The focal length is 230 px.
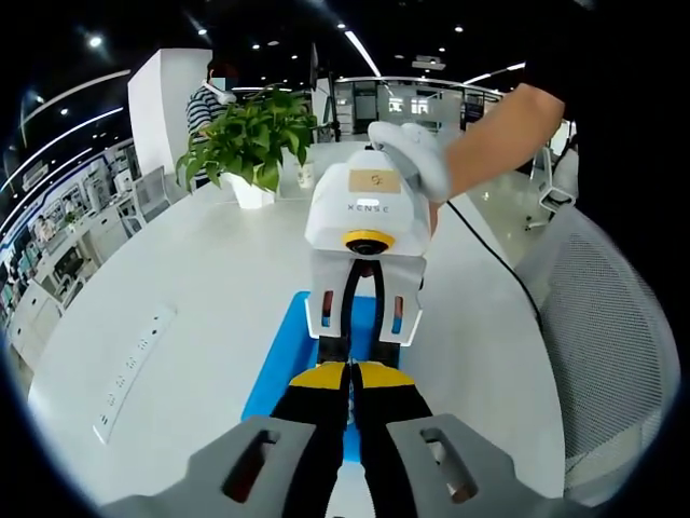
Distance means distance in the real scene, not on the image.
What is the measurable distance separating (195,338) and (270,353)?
0.536 feet

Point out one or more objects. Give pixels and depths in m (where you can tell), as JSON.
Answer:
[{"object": "grey mesh chair", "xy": [604, 346]}, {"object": "container", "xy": [281, 357], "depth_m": 0.211}]

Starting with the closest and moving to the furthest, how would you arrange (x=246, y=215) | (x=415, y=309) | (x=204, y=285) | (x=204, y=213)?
(x=415, y=309)
(x=204, y=285)
(x=246, y=215)
(x=204, y=213)

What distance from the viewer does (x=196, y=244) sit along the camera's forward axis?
0.474 metres

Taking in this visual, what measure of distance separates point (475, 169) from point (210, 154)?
563 mm

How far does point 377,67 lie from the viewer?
4091mm

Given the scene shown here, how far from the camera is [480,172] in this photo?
7.82 inches

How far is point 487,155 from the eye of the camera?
18.9cm

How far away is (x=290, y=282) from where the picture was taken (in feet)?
1.158

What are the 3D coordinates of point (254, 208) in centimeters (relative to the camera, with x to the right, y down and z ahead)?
(-27.3, -14.8, 60.9)

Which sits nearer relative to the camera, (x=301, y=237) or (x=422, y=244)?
(x=422, y=244)

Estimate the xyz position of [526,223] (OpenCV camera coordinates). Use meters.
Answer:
(1.995, -0.404, 1.971)

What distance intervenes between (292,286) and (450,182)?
0.284 meters

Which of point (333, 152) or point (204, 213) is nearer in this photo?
point (204, 213)

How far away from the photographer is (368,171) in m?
0.109

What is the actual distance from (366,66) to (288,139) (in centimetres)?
570.2

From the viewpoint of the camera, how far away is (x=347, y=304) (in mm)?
164

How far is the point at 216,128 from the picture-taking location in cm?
44.2
